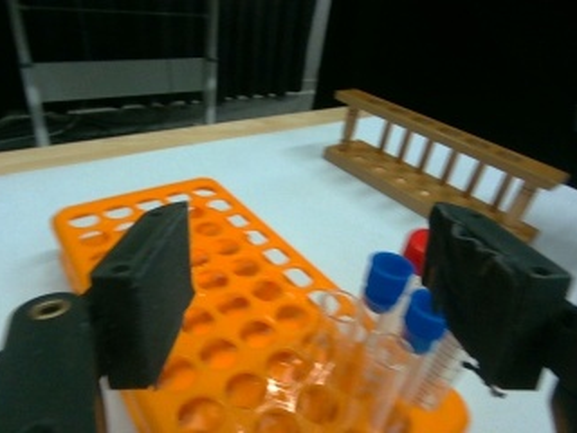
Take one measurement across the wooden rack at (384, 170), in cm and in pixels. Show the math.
Actual size ~ 21.5 cm
Edges: (343, 133), (528, 207)
Size in pixels = sqrt((528 - 343)**2 + (207 - 133)**2) = 199 px
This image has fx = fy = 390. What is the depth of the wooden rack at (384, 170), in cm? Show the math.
Distance = focal length * actual size / size in pixels = 390 * 21.5 / 199 = 42.1 cm
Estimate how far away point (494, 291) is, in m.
0.073
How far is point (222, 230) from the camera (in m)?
0.265
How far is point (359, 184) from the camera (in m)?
0.449
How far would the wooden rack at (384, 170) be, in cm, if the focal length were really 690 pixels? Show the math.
Distance = focal length * actual size / size in pixels = 690 * 21.5 / 199 = 74.5 cm
